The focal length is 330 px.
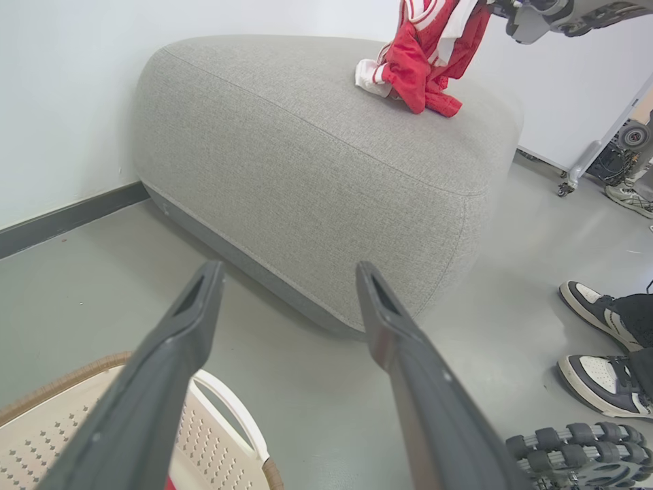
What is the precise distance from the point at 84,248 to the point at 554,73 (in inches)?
72.67

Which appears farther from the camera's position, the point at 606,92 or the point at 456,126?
the point at 606,92

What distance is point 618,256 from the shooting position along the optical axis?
1246mm

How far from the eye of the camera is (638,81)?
139.8 centimetres

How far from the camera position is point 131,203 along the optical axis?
0.618 metres

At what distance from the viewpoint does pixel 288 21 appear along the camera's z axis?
2.419ft

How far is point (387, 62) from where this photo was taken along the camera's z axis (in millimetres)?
428

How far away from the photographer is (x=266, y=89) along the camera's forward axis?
411mm

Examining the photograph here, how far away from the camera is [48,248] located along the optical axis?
1.588 feet

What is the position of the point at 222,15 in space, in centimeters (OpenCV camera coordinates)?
(-18.7, -41.7, 58.4)

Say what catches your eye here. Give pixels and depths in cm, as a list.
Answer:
- castored panel [563, 82]: 149.7 cm

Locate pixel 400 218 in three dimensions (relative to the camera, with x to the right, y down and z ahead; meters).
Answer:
(0.079, -0.028, 0.371)

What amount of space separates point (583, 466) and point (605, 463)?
2.0 centimetres

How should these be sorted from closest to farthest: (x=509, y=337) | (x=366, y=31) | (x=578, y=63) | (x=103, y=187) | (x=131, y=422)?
(x=131, y=422) → (x=103, y=187) → (x=509, y=337) → (x=366, y=31) → (x=578, y=63)

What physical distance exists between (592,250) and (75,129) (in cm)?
150.6

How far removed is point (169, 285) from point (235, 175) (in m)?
0.229

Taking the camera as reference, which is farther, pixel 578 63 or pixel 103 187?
pixel 578 63

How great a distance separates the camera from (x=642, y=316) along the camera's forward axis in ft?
2.447
